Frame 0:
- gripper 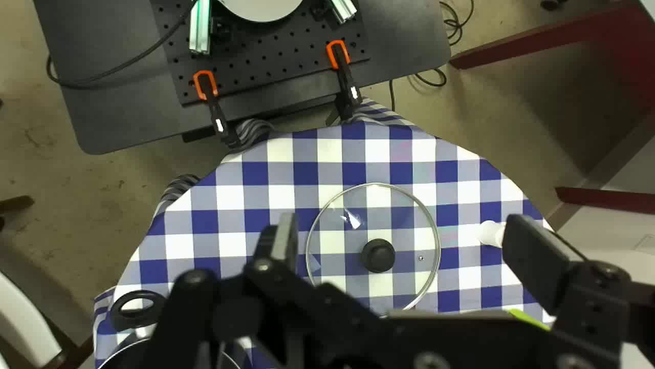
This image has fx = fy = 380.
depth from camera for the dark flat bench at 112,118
56.1cm
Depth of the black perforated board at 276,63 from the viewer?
57.8cm
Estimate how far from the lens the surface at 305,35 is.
58.3cm
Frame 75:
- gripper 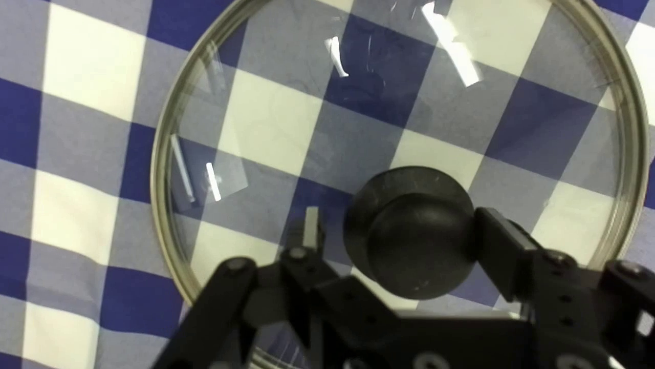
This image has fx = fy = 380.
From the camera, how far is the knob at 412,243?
15.7cm
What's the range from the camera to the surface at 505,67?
18.1cm
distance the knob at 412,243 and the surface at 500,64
9.8cm
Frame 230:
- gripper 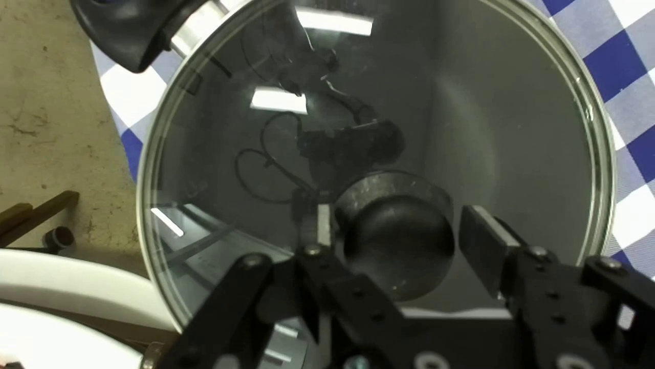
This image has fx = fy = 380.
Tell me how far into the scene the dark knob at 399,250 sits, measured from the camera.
15.0cm
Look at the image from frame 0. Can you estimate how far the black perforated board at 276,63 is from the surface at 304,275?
35.9cm
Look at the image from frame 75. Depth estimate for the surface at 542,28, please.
17.5cm
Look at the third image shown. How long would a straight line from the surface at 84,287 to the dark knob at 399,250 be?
70.2cm
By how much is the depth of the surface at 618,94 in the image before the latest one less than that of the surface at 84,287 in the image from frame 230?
48.2cm
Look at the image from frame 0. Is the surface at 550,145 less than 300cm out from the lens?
yes
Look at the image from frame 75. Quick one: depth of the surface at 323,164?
19.5cm
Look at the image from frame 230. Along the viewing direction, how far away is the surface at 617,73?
29.2cm
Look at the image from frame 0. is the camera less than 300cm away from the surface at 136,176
yes
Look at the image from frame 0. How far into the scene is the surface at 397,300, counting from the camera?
68.9cm
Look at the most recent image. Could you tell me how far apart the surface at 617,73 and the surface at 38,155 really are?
125.7cm
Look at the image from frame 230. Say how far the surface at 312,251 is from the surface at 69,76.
113.4cm
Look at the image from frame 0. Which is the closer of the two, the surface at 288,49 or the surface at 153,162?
the surface at 288,49
